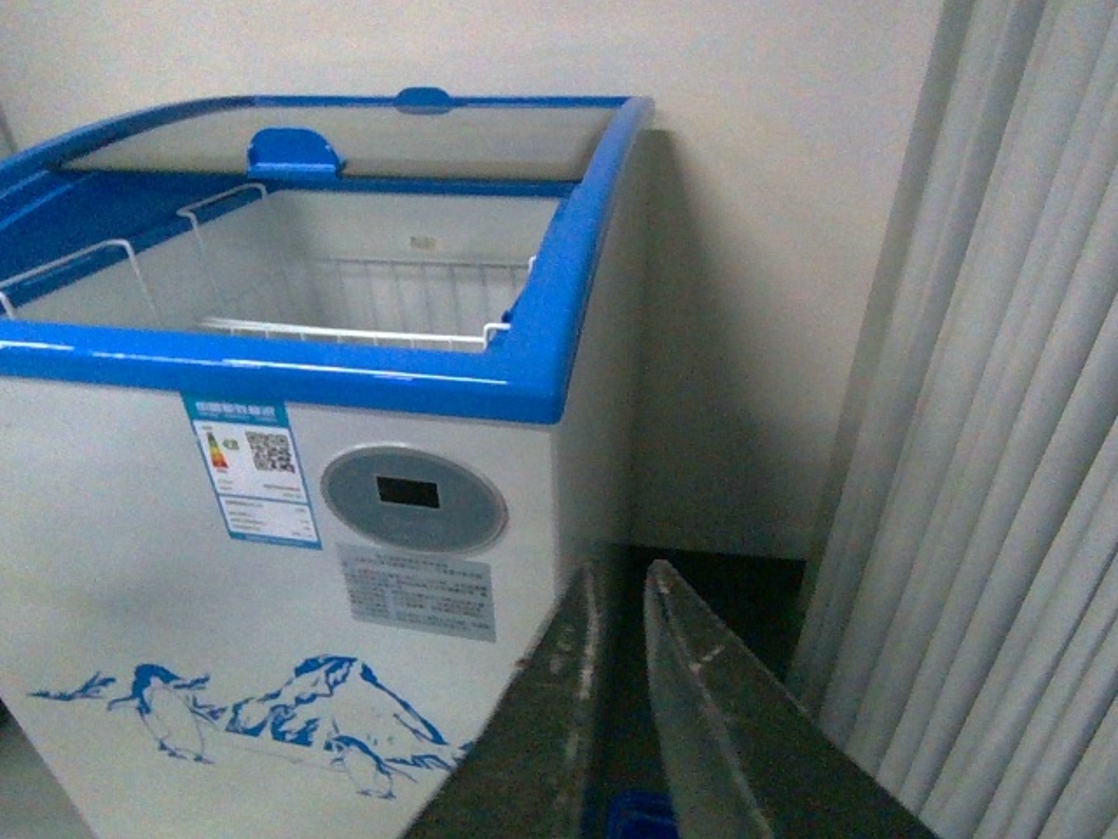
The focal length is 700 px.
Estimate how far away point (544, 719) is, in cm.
6.8
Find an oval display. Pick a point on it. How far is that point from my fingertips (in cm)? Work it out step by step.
Where the fingertips would meet: at (614, 584), depth ≈ 10.0 cm
Oval display: at (413, 499), depth ≈ 40.8 cm
Forward = object depth - fingertip depth = 40.8 - 10.0 = 30.8 cm
Right of the fingertips ≈ -9.4 cm
Down from the fingertips ≈ 1.9 cm
Straight-line distance = sqrt(forward^2 + right^2 + down^2) = sqrt(30.8^2 + (-9.4)^2 + 1.9^2) = 32.3 cm
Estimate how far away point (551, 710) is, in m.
0.07
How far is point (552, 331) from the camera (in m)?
0.39
